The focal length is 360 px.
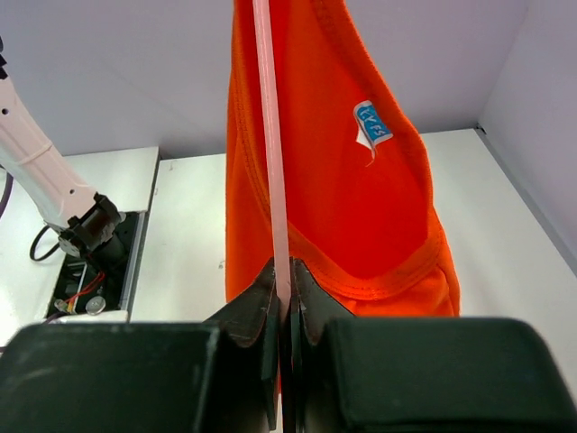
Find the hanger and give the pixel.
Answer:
(271,135)

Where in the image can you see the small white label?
(371, 123)

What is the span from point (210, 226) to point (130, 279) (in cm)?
15.9

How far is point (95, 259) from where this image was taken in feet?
1.818

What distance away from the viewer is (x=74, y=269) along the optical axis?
0.600 metres

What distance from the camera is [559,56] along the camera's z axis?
57.8 centimetres

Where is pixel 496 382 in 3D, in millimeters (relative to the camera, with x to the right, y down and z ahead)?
(18, 14, 30)

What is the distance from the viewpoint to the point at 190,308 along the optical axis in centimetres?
54.7

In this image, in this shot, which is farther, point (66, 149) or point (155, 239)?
point (66, 149)

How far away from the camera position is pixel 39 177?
427mm

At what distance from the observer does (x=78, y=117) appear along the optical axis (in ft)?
2.337

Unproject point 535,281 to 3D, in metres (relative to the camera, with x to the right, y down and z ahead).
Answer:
(0.390, 0.104, 0.548)

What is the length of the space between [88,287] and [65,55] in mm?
406

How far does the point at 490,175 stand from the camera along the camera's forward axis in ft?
2.292

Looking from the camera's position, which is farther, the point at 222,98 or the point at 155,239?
the point at 222,98

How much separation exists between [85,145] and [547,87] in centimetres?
90.6

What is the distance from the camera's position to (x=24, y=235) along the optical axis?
25.68 inches

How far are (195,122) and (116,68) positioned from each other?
17.4 centimetres

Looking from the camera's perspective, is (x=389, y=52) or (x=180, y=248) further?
(x=389, y=52)
